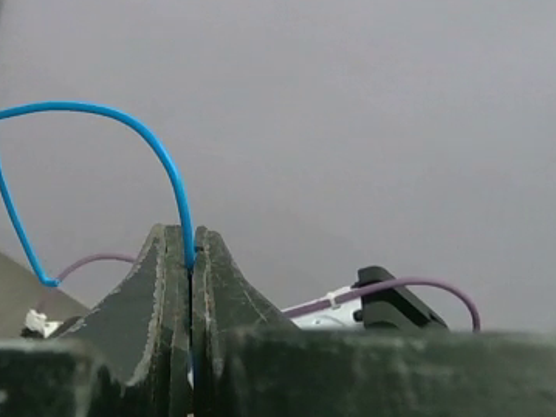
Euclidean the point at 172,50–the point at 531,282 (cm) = 58.5
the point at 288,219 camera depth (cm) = 91.2
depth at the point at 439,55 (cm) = 78.1
